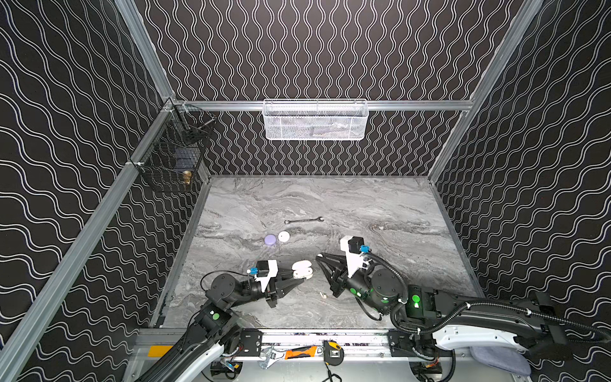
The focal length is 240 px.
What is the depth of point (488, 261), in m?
0.881
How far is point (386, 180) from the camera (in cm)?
121.5
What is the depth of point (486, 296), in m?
0.898
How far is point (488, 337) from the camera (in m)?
0.541
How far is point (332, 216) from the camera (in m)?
1.077
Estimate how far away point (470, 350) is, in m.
0.742
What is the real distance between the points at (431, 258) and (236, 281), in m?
0.771
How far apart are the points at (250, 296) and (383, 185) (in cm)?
86.0
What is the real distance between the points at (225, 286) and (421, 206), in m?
0.933
